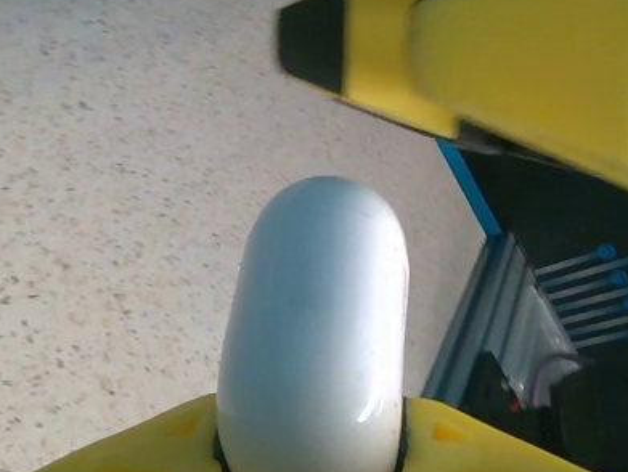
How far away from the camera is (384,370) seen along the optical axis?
6.7 centimetres

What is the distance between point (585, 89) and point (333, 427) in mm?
60

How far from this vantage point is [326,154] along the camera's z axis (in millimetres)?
478

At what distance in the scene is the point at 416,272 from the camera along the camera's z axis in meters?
0.530

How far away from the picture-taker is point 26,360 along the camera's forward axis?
0.825 ft

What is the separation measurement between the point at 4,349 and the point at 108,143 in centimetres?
11.8

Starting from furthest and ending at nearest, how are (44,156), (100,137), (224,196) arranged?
(224,196), (100,137), (44,156)

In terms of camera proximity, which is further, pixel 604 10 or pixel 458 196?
pixel 458 196

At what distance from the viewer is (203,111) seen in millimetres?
382

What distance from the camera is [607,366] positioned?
0.438 meters

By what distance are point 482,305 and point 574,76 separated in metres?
0.551

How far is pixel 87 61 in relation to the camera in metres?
0.323

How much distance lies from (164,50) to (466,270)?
36.7 centimetres

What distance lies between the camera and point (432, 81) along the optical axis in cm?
9.6

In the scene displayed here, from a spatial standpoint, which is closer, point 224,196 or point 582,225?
point 224,196

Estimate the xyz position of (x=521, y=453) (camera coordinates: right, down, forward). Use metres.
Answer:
(0.024, 0.025, 0.073)

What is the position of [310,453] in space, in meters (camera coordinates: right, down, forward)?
(0.000, 0.022, 0.063)
